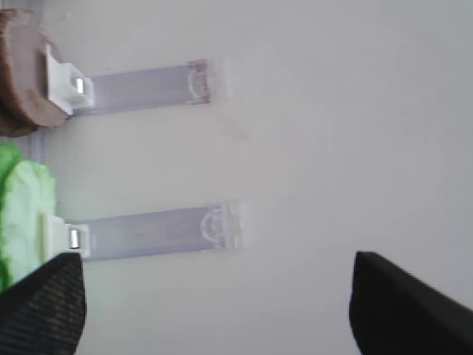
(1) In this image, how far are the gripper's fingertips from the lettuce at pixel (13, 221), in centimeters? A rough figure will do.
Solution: About 18 cm.
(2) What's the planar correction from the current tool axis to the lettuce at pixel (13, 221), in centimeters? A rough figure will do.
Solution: Left by 12 cm / down by 4 cm.
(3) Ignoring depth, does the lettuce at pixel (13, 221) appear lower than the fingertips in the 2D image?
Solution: No.
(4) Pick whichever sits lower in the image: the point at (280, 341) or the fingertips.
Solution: The point at (280, 341).
